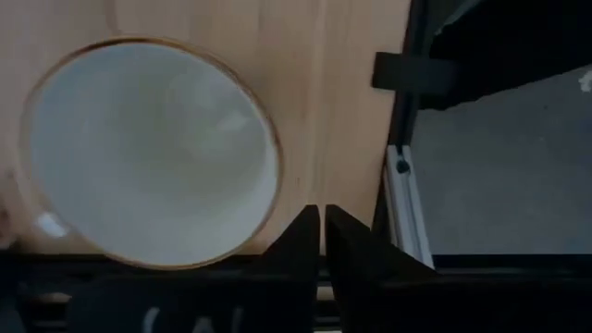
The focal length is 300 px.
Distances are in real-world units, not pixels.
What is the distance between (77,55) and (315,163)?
0.18 m

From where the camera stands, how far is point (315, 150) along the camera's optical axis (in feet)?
0.81

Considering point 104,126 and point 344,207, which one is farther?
point 344,207

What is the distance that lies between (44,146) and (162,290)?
0.11 m

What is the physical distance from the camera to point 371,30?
21.6 cm

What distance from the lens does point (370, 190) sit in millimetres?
265

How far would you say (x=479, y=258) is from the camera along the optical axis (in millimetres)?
311

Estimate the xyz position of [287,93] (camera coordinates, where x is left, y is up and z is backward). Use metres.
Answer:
(0.008, 0.057, -0.226)

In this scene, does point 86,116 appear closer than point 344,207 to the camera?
Yes

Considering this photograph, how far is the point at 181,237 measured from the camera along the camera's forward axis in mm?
128

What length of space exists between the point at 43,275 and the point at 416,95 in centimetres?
33.1

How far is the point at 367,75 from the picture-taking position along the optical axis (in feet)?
0.75

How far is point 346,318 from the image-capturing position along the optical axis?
7.8 centimetres

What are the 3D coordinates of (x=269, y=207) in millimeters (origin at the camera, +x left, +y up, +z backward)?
(12, -16, -129)

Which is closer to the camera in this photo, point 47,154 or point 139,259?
point 47,154

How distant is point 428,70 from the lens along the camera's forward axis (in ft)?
0.74

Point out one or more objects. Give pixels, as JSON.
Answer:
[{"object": "white-grey mug", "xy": [149, 157]}]

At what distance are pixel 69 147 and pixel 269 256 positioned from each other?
0.09 m
